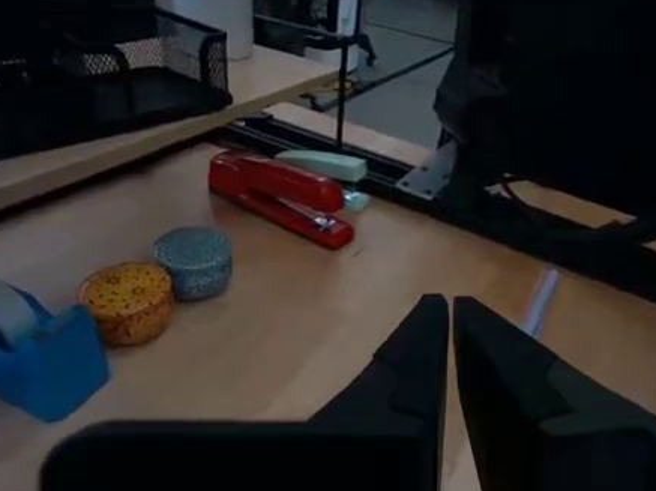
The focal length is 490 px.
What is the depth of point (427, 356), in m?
0.07
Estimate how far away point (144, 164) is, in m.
0.60
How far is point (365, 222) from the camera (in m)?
0.56
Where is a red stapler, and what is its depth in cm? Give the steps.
Location: (276, 189)
Edges: (271, 221), (297, 168)
Span in the image = sqrt((297 - 271)**2 + (221 - 168)**2) = 59 px
Physical span ~ 6.5 cm
Distance from the camera = focal length * physical span / span in the image = 490 * 6.5 / 59 = 54.0 cm
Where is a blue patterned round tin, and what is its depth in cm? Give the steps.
Location: (194, 248)
Edges: (193, 227), (193, 299)
Span in the image = 299 - 227 = 72 px
Physical span ~ 6.4 cm
Distance from the camera = focal length * physical span / span in the image = 490 * 6.4 / 72 = 43.6 cm
